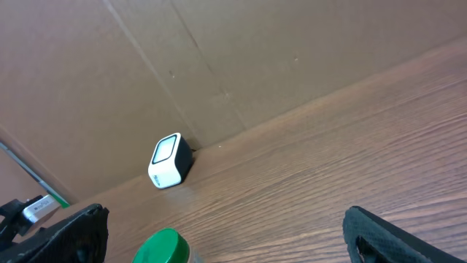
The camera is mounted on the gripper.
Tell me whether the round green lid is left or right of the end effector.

The side of the gripper that the round green lid is on is the left.

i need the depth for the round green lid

The round green lid has a depth from the camera of 27.3 cm.

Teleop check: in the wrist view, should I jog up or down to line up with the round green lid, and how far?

The vertical component of the round green lid's offset from the gripper axis, in the wrist image, is 16.7 cm down.

